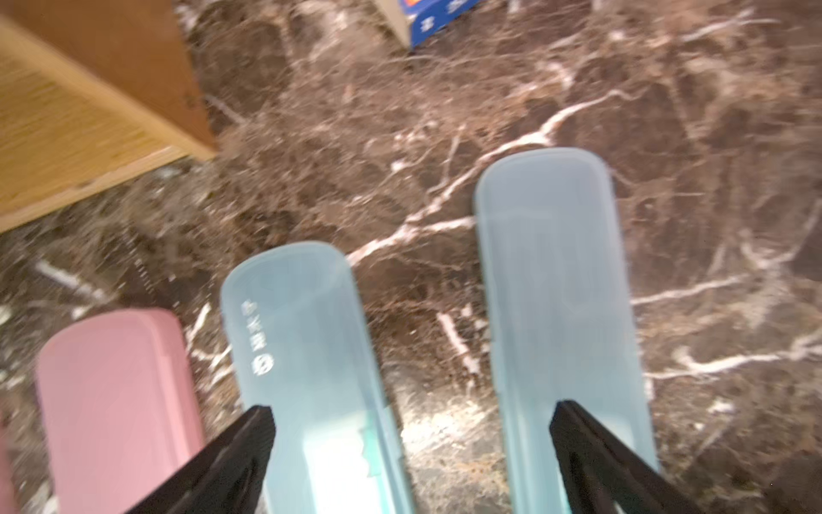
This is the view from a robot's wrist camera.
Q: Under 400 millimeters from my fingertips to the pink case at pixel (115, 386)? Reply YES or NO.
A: YES
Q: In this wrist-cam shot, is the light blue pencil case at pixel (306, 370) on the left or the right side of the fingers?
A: left
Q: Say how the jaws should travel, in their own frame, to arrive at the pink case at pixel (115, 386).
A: It's 6.6 inches left, 1.7 inches down and 1.9 inches forward.
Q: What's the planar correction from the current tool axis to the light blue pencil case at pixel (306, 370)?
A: It's 2.6 inches left and 1.8 inches down.
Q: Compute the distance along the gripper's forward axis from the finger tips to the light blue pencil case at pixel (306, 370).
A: Estimated 2.6 inches.
